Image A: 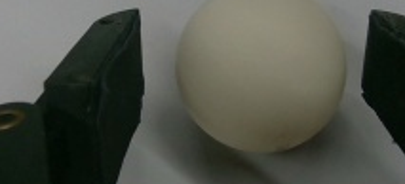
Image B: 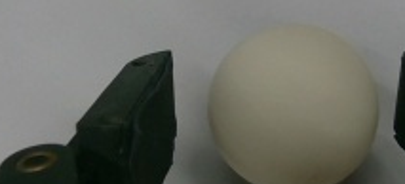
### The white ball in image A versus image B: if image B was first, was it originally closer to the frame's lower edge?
yes

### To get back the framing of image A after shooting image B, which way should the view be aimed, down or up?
down

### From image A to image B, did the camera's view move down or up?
up

